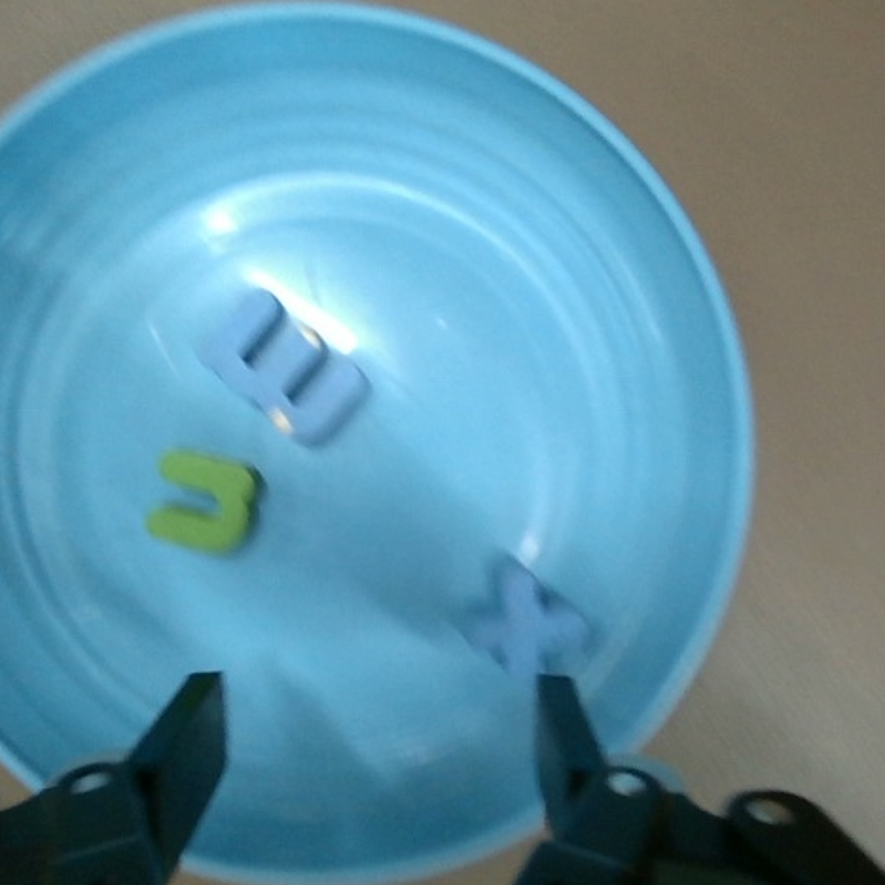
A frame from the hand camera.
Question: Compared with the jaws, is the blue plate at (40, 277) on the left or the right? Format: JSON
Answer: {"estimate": "left"}

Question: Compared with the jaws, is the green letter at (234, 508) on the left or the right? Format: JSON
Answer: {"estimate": "left"}

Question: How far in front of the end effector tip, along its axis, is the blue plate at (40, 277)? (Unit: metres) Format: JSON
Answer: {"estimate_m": 0.016}

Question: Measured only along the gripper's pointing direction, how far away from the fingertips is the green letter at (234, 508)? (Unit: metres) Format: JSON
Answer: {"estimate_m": 0.018}

